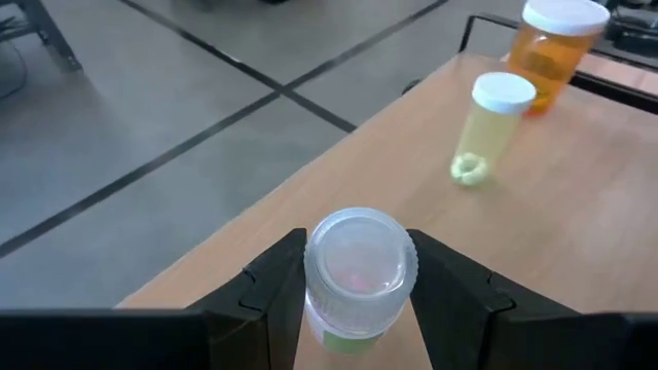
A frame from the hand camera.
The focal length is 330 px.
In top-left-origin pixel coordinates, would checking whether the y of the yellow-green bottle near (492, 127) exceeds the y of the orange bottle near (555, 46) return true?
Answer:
yes
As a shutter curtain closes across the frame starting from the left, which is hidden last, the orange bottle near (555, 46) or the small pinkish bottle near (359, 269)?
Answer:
the orange bottle
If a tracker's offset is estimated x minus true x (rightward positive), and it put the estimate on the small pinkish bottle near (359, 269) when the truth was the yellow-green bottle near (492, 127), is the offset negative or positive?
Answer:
negative
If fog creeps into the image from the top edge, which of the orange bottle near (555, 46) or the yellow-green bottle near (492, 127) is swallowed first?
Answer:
the orange bottle
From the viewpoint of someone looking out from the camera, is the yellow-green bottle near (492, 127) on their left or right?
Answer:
right
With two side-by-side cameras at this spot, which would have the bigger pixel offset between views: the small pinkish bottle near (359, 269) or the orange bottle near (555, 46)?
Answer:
the small pinkish bottle
